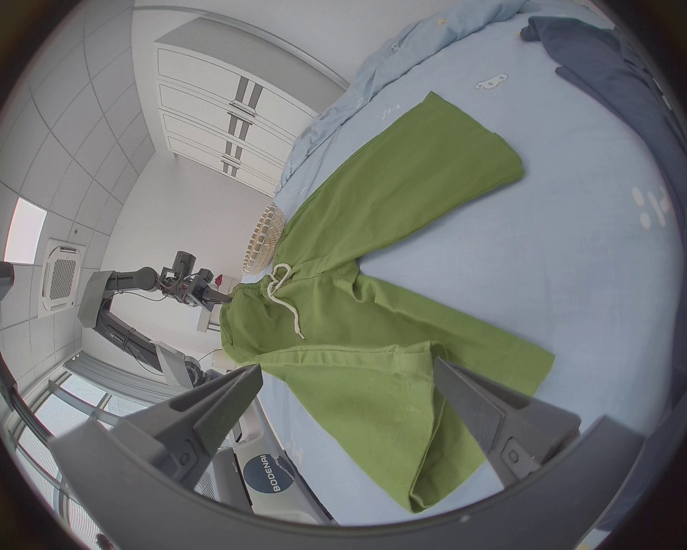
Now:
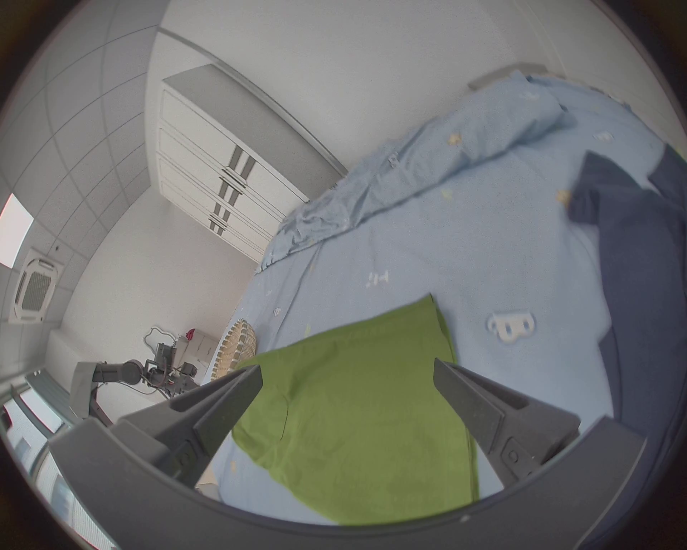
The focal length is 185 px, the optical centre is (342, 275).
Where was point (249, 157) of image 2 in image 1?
[255, 85]
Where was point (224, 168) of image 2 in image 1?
[231, 102]
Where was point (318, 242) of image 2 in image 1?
[335, 130]
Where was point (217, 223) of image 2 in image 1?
[230, 164]
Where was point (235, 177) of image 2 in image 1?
[243, 109]
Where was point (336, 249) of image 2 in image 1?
[353, 121]
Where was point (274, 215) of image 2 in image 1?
[288, 140]
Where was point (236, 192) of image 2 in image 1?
[246, 124]
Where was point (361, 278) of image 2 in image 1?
[377, 118]
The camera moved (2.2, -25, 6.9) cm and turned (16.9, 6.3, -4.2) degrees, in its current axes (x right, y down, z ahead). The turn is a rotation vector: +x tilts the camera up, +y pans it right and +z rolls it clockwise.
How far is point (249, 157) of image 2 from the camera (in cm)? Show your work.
Same point in image 1: (255, 85)
Lens distortion: too large to triangulate
Depth by eye ≈ 105.8 cm
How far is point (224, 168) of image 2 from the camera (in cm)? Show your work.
Same point in image 1: (231, 102)
Lens distortion: too large to triangulate
Depth by eye ≈ 117.2 cm
